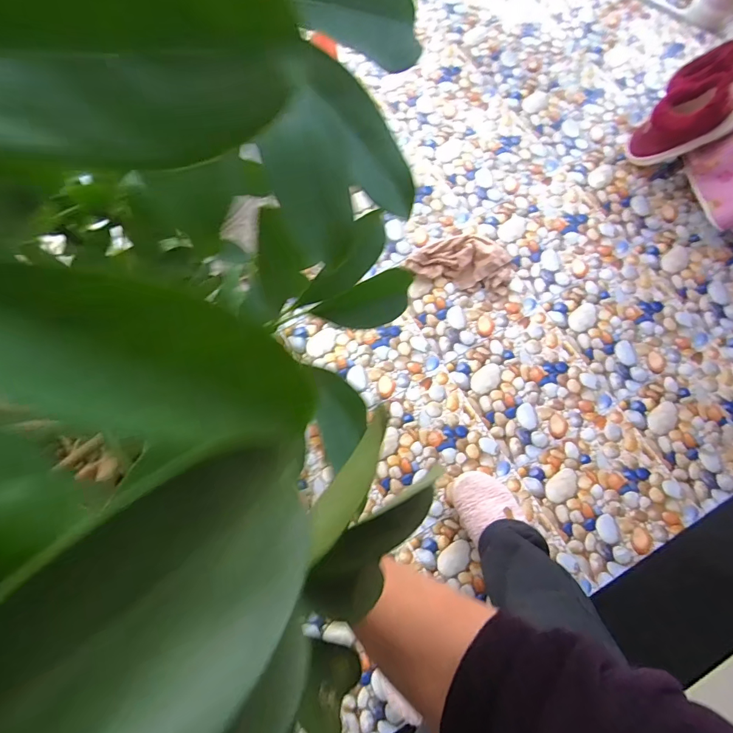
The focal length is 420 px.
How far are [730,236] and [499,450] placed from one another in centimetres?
78.5

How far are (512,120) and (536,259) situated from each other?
44.5cm

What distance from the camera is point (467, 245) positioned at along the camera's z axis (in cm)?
106.1

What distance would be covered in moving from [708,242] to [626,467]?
25.22 inches

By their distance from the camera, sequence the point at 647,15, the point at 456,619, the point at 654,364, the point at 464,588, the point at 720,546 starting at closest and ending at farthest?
the point at 456,619
the point at 464,588
the point at 654,364
the point at 720,546
the point at 647,15

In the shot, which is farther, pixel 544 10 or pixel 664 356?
pixel 544 10

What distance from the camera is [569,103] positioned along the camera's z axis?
1.208m

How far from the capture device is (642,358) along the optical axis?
102.6cm

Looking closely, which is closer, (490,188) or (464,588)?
(464,588)

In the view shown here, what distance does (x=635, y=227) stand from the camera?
110.3cm

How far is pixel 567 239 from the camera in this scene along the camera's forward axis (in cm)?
110.0

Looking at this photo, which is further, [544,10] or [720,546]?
[544,10]

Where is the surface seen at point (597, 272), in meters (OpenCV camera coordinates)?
(0.594, -0.242, 1.077)

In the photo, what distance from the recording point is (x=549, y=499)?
0.946m

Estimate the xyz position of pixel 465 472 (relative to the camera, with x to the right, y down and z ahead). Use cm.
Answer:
(22.2, 23.8, 93.9)

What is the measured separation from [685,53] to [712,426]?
1.101 metres

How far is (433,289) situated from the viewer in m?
1.079

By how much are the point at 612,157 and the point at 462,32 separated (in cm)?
60.3

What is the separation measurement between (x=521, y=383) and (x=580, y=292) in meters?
0.290

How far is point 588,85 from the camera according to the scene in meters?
1.227

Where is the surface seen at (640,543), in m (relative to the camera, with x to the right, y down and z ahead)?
(0.602, 0.390, 0.920)

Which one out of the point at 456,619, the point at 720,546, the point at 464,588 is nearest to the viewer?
the point at 456,619

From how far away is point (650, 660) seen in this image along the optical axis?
1056 millimetres
